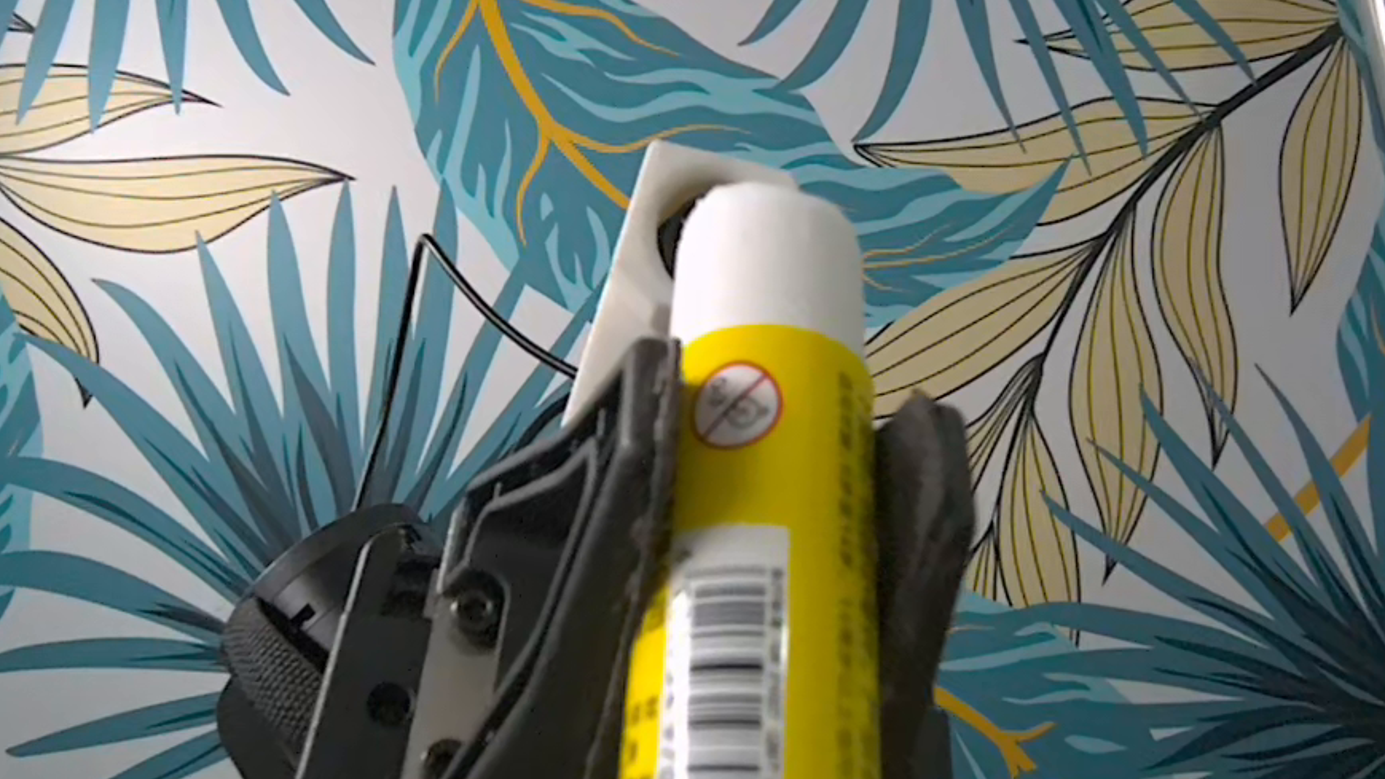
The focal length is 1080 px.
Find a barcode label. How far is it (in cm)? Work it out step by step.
Position in the image: (719, 717)
Endpoints: (658, 723), (784, 727)
Size in pixels = √((784 - 658)² + (727 - 723)²) = 126 px
Real size ≈ 1.1 cm
Depth = focal length · real size / size in pixels = 1080 · 1.1 / 126 = 9.4 cm
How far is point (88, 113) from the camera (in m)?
0.640
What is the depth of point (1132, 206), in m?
0.706
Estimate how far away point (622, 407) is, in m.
0.112
